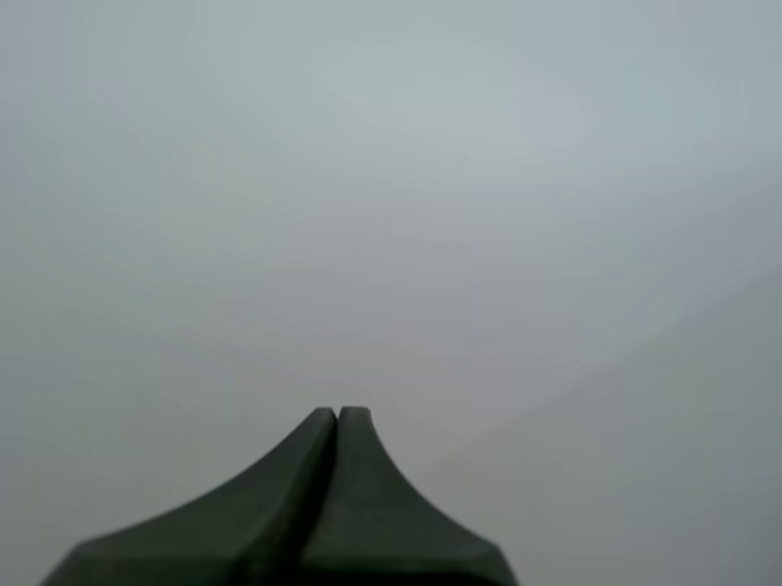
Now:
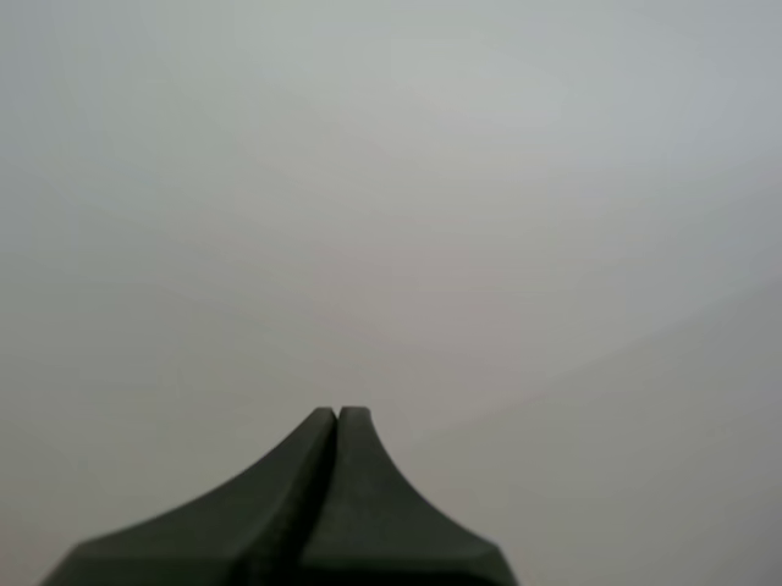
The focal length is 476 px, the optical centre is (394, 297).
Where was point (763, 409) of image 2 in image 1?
[740, 418]
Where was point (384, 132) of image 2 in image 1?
[350, 179]
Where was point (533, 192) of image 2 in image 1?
[498, 225]
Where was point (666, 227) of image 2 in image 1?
[629, 249]
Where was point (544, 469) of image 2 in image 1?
[534, 495]
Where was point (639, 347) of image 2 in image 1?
[615, 367]
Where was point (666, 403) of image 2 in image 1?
[647, 420]
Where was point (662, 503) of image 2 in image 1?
[654, 520]
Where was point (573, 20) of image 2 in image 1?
[521, 62]
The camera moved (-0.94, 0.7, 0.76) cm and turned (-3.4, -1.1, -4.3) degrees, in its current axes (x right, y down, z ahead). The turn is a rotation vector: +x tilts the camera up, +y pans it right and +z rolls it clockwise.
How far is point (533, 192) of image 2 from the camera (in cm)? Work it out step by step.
In image 1: (498, 225)
Lens distortion: small
Without the rotation = (498, 225) rotated by (3.4, 1.1, 4.3) degrees = (515, 204)
Shift in x = 515 - 533 = -18 px
Pixels from centre = 515 - 394 = 121 px
Depth = (focal length · move right - pixels from centre · move ahead) / shift = (476 · (-0.94) - 121 · 0.76) / (-18) = (-447.44 - 91.96) / (-18) = -539.4 / (-18) = 30.0 cm
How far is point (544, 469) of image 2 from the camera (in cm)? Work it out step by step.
In image 1: (534, 495)
Lens distortion: small
Without the rotation = (534, 495) rotated by (3.4, 1.1, 4.3) degrees = (527, 474)
Shift in x = 527 - 544 = -17 px
Pixels from centre = 527 - 394 = 133 px
Depth = (focal length · move right - pixels from centre · move ahead) / shift = (476 · (-0.94) - 133 · 0.76) / (-17) = (-447.44 - 101.08) / (-17) = -548.52 / (-17) = 32.3 cm
